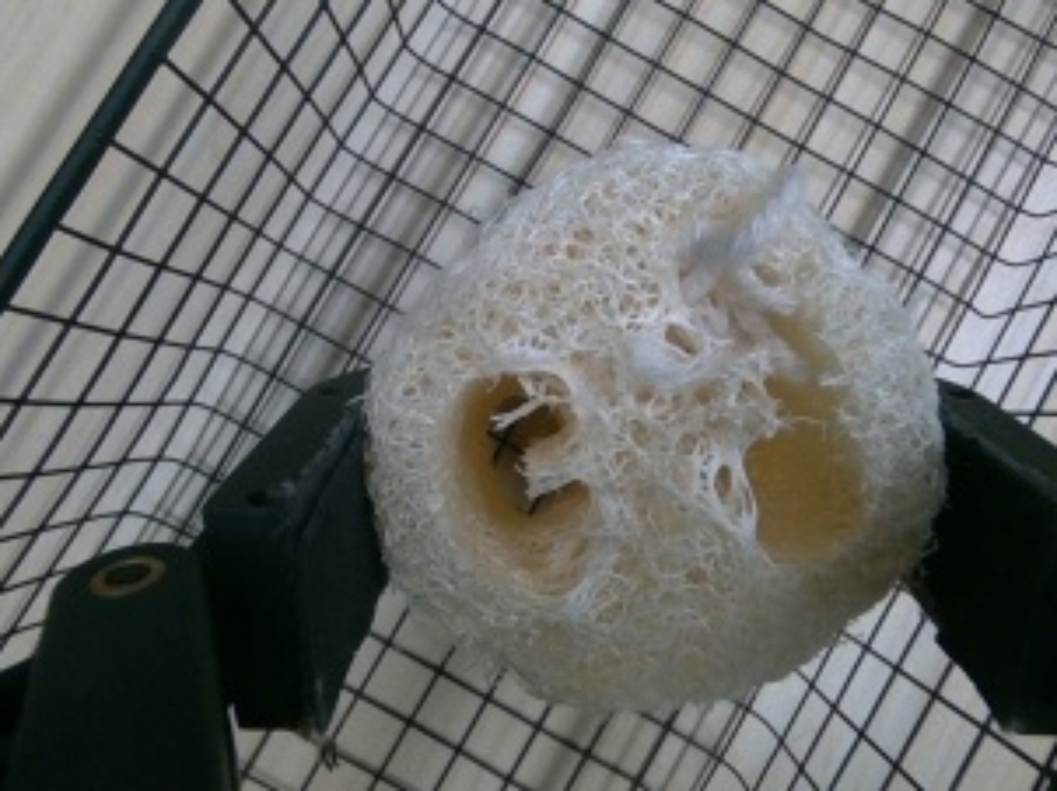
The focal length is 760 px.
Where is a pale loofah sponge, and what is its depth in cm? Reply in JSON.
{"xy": [652, 400], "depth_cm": 7.3}
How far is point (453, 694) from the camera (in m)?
0.168
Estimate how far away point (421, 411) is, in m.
0.075
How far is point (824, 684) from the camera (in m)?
0.171
